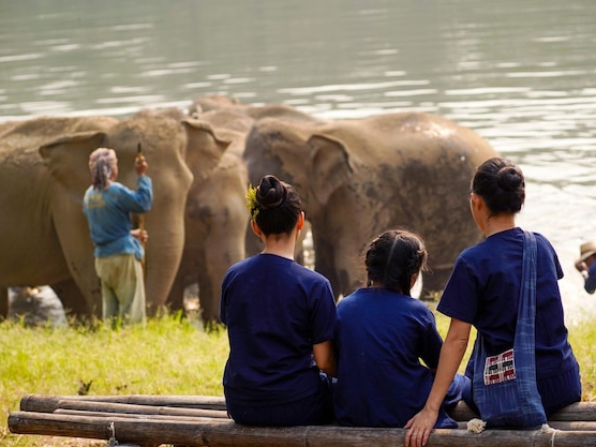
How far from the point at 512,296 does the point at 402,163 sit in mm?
15376

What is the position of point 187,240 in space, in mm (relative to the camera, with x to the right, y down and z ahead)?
(-1078, 167, 24101)

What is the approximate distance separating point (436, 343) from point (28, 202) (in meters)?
14.3

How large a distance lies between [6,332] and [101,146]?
361 cm

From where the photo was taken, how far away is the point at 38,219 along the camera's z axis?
23.7m

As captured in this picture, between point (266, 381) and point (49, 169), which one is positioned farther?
point (49, 169)

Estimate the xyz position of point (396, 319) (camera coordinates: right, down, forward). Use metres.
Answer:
(0.38, 0.37, 9.51)

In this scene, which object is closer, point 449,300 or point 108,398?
point 449,300

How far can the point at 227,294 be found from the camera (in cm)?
981

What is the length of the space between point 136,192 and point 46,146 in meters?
3.01

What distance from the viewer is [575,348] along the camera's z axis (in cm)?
1436

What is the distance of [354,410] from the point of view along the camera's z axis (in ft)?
31.1

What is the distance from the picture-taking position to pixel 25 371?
15.2 metres

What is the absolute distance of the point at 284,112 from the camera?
2835 centimetres

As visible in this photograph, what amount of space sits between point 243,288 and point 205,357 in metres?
6.04

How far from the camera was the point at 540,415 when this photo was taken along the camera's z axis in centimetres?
895

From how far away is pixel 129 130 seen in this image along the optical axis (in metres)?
22.2

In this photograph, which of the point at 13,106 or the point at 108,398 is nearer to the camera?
the point at 108,398

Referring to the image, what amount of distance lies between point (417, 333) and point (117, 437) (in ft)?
4.61

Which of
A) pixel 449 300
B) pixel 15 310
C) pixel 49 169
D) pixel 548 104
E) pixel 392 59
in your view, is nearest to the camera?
pixel 449 300

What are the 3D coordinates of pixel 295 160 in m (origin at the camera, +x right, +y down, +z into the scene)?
(-0.03, -0.61, 24.00)

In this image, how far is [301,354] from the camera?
382 inches

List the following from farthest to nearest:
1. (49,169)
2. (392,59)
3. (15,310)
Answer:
1. (392,59)
2. (15,310)
3. (49,169)
